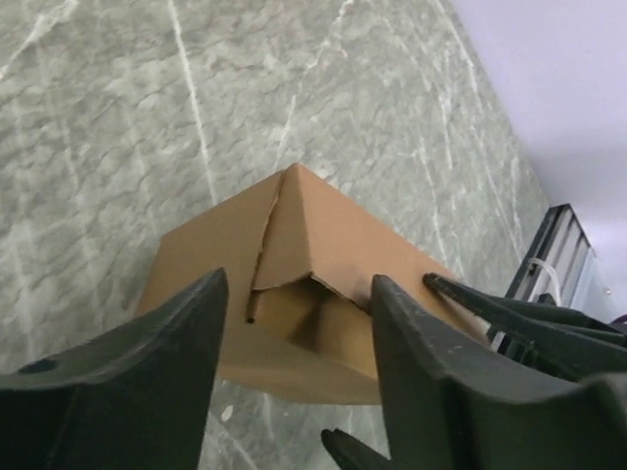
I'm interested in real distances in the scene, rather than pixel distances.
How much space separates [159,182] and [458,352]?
0.666 feet

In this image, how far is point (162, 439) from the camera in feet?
0.289

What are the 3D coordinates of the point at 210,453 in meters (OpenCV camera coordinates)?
(-0.051, 0.108, 0.234)

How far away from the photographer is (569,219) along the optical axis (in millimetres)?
638

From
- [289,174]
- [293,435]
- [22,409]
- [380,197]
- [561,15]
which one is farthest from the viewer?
[561,15]

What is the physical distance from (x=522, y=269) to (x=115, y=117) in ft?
1.459

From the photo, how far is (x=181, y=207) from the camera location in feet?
0.840

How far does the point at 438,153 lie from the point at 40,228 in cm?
35.1

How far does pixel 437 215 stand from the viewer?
42.4 cm

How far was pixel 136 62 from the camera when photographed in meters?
0.258

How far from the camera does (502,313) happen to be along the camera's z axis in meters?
0.171

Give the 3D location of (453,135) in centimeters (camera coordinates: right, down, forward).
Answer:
(14.5, -10.2, 48.3)

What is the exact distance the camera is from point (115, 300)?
222mm

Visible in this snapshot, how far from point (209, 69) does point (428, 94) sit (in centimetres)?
25.6

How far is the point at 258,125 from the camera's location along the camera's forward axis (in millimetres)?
307

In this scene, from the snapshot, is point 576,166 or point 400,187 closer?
point 400,187

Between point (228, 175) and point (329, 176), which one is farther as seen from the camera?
point (329, 176)

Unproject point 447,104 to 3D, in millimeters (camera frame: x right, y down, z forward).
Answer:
(141, -137, 490)

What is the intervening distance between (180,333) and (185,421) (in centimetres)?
2.1

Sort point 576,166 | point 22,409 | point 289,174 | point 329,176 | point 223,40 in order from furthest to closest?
1. point 576,166
2. point 329,176
3. point 223,40
4. point 289,174
5. point 22,409

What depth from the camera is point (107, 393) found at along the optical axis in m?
0.065

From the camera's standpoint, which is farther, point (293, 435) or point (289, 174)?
point (293, 435)

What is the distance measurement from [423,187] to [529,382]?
1.197 feet
